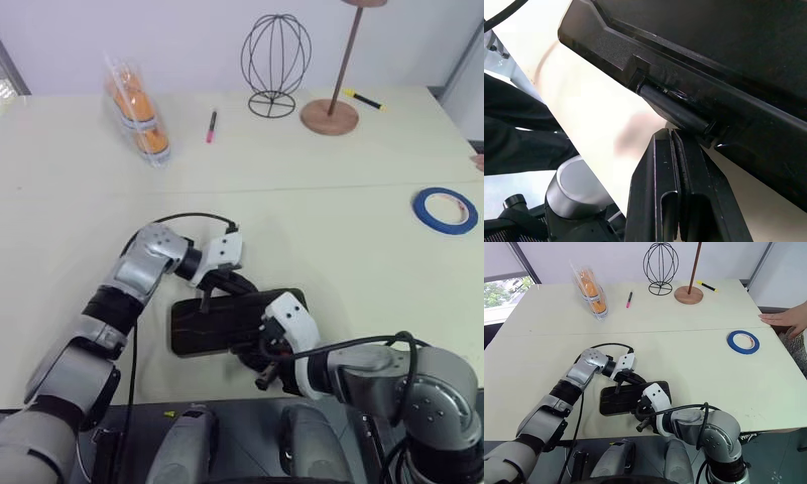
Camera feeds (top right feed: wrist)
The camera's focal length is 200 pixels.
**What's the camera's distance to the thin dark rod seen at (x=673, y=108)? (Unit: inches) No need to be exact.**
about 3 in

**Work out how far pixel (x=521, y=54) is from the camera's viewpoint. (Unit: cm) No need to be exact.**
about 20 cm

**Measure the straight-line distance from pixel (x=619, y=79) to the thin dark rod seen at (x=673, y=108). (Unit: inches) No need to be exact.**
about 1 in

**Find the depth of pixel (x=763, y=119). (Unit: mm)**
about 57 mm

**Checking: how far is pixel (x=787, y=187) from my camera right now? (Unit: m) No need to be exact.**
about 0.06 m

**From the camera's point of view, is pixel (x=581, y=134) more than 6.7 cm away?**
yes

